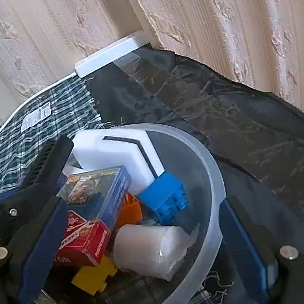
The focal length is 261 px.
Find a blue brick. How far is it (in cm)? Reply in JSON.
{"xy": [165, 197], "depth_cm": 19.2}
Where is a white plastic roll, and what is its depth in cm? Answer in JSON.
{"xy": [148, 250], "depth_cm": 15.6}
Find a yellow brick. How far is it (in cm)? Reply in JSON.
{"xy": [93, 280], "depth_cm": 16.2}
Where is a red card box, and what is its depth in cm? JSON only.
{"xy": [85, 239], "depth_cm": 15.1}
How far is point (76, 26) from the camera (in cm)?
55.8
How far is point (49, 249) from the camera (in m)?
0.086
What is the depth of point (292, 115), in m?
0.233
